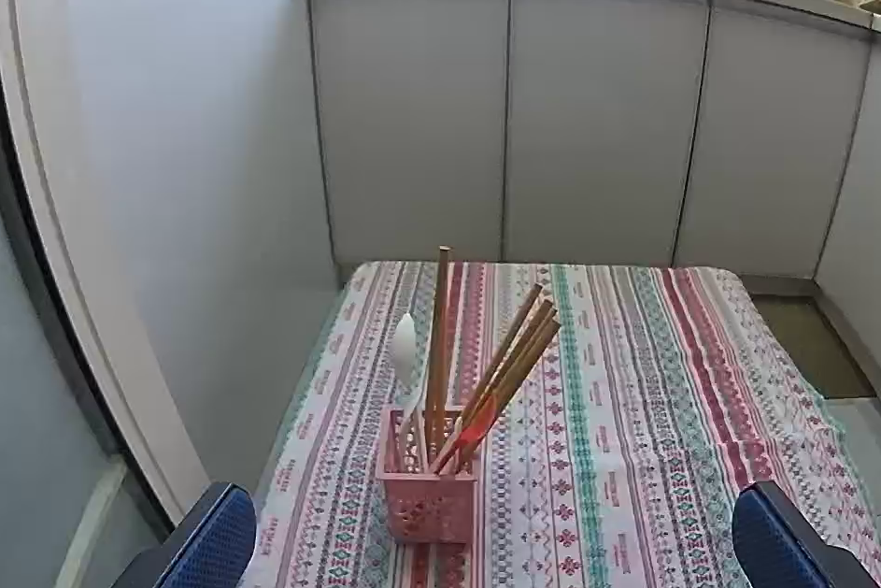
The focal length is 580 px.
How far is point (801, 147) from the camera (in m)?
1.13
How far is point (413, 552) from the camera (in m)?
0.46
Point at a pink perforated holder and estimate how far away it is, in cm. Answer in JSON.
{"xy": [429, 508], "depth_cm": 43.2}
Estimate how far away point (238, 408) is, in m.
0.82
